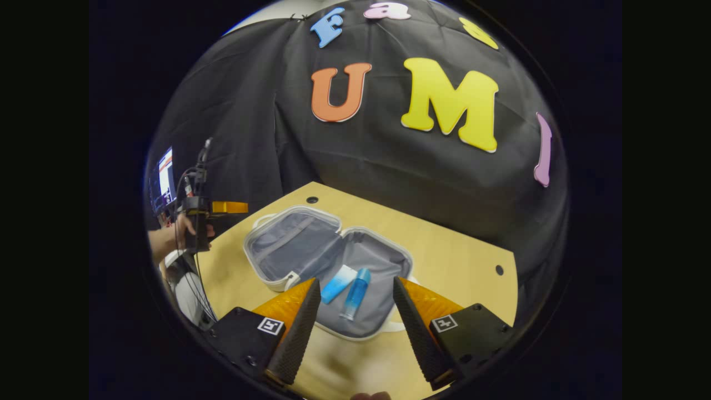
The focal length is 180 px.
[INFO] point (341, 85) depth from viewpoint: 52.2 centimetres.
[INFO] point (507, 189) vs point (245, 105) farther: Point (245, 105).
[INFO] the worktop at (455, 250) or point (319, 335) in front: Point (319, 335).
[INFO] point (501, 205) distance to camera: 51.3 centimetres.
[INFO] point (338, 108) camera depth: 59.0 centimetres.
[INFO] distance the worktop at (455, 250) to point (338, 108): 71.7 centimetres.
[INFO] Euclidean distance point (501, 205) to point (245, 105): 117.3 centimetres.
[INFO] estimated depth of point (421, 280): 42.1 centimetres.
